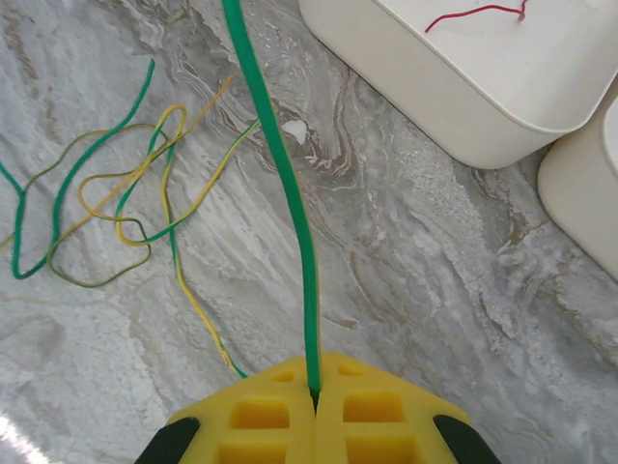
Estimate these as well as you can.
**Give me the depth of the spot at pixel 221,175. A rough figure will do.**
The depth is 27 cm.

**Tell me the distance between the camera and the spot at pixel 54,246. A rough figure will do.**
Approximately 22 cm.

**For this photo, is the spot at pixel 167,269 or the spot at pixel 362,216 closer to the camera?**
The spot at pixel 167,269 sits closer.

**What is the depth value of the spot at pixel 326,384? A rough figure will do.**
The camera is 8 cm from the spot at pixel 326,384.

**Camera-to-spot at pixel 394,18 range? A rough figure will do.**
Approximately 25 cm.

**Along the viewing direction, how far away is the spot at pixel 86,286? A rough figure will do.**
22 cm.

